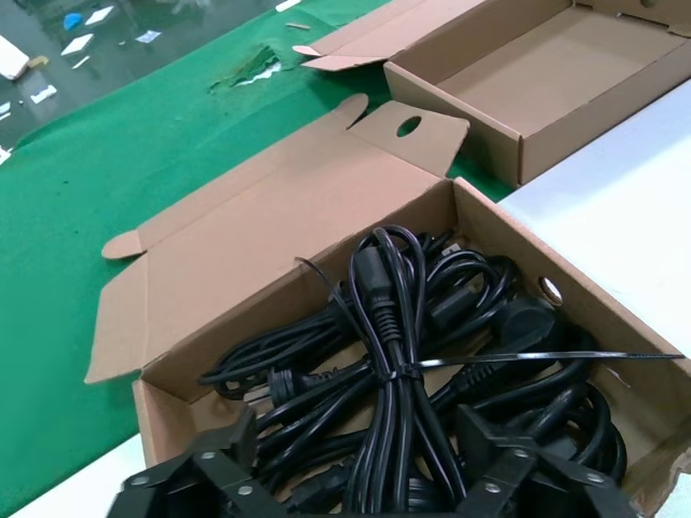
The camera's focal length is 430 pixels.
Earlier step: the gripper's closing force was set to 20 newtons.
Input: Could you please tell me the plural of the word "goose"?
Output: Geese
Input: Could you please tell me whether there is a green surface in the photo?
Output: Yes, there is a green surface in the photo.
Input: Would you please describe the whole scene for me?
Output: Two open brown cardboard boxes sit side by side, the nearer one filled with bundled black cables and the other one empty. Around them are a green covering and white surfaces, with small scraps scattered on a grey floor at the upper left. Dark gripper parts are visible at the bottom edge.
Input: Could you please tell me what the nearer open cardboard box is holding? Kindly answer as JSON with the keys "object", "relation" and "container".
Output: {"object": "black cables", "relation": "in", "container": "cardboard box"}
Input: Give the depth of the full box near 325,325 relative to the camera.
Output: about 27.7 cm
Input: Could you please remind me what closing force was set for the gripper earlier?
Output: The gripper's closing force was set to 20 newtons.
